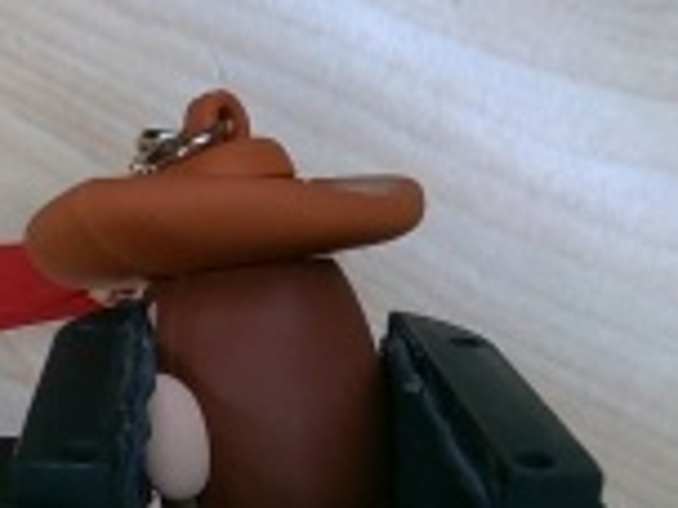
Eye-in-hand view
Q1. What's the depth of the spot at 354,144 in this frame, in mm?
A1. 226 mm

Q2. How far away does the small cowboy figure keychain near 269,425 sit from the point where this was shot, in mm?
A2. 91 mm

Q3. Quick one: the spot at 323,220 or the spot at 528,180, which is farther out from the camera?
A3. the spot at 528,180

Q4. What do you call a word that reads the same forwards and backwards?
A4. It's called a palindrome, like "level".

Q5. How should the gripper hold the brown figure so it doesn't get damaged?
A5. It should hold the figure's sides gently and avoid pulling on the loop or chain at the top.

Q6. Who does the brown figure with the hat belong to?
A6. I can't tell from the photo who owns it.

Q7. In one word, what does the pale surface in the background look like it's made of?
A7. Wood

